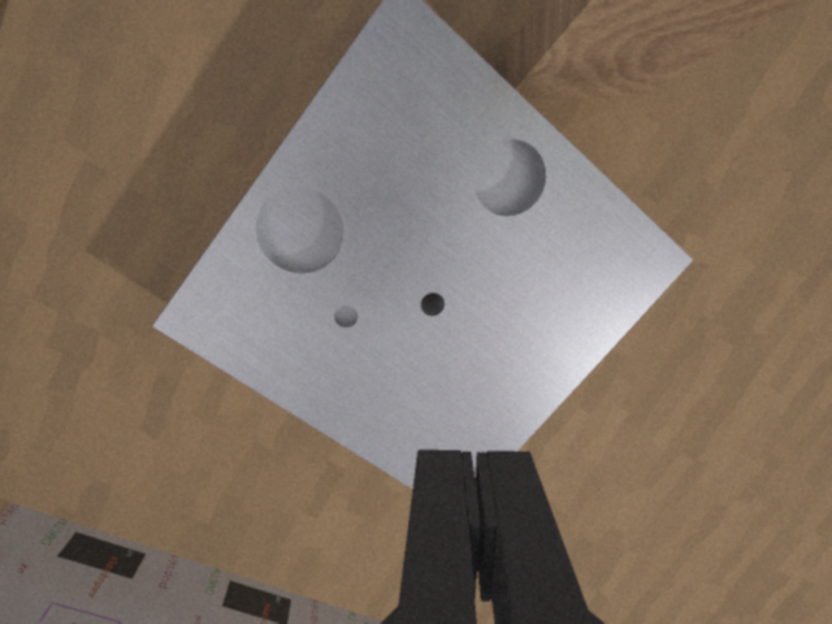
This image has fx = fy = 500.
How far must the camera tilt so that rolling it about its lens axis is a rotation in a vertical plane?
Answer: 72°
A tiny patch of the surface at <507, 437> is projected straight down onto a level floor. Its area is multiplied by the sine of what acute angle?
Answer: 90°
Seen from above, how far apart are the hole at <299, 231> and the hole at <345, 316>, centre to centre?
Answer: 4.9 centimeters
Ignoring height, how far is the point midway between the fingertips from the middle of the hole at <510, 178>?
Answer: 7.8 centimeters
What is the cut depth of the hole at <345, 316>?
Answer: 0.8 centimeters
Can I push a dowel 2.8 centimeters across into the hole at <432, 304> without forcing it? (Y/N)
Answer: N
